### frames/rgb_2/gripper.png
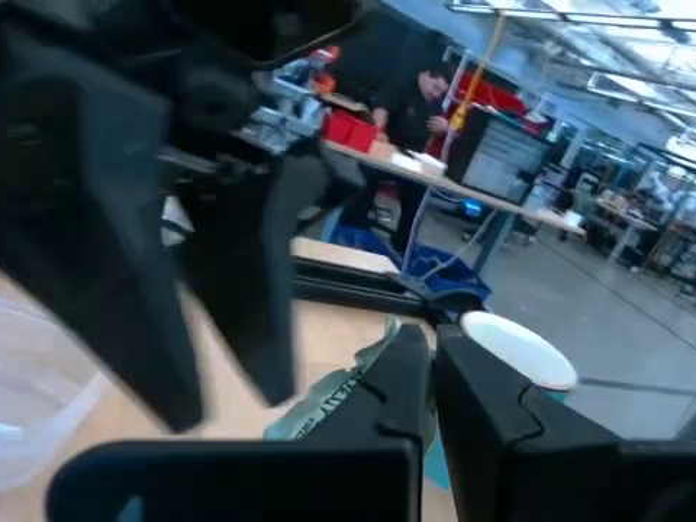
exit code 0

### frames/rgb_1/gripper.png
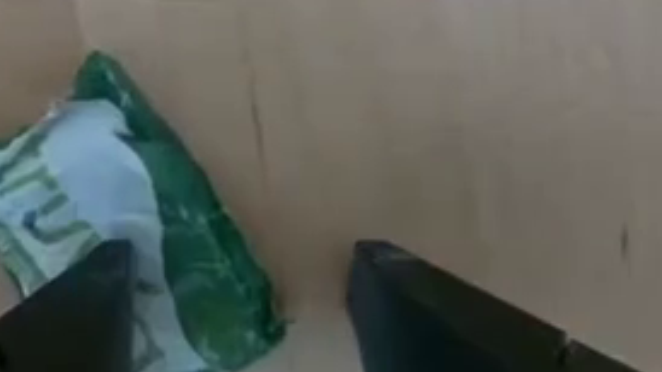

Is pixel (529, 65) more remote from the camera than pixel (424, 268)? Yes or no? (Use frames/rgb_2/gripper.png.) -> yes
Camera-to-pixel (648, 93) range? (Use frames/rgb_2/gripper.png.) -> Roughly 15.5 feet.
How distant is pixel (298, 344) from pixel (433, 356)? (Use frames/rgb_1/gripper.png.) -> About 0.1 feet, straight-line.
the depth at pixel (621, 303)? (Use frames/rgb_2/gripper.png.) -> Maybe 14.8 feet.
